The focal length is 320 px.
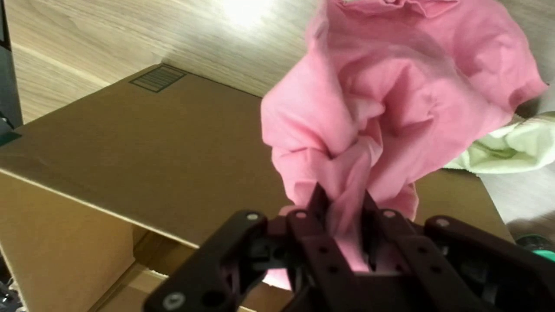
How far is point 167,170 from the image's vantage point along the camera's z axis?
0.28 meters

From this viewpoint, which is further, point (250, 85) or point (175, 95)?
point (250, 85)

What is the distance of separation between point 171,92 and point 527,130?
40.1 centimetres

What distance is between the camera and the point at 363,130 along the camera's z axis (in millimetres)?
164

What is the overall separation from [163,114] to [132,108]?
1.26 inches

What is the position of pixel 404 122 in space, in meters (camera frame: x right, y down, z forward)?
(0.068, -0.019, 0.171)

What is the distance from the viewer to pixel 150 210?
0.767ft

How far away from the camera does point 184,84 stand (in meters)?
0.41

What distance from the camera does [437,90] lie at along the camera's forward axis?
16.8cm

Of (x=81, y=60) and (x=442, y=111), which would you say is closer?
(x=442, y=111)

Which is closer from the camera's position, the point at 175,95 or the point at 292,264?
the point at 292,264

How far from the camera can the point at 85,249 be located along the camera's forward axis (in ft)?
1.38

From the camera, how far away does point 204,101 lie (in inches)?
15.47

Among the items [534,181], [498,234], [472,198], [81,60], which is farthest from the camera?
[81,60]

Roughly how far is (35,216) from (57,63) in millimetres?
295

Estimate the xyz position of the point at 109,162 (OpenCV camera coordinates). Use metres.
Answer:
(-0.141, 0.004, 0.264)

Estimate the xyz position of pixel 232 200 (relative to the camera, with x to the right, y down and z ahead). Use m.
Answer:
(-0.039, 0.036, 0.264)

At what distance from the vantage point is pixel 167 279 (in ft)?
0.30

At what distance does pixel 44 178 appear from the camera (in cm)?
23.2

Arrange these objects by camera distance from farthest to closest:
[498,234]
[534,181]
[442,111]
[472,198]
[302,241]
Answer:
[534,181] → [472,198] → [498,234] → [442,111] → [302,241]

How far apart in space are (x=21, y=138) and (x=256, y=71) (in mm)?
266

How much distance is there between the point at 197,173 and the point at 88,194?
8.4cm

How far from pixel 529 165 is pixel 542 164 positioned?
13mm
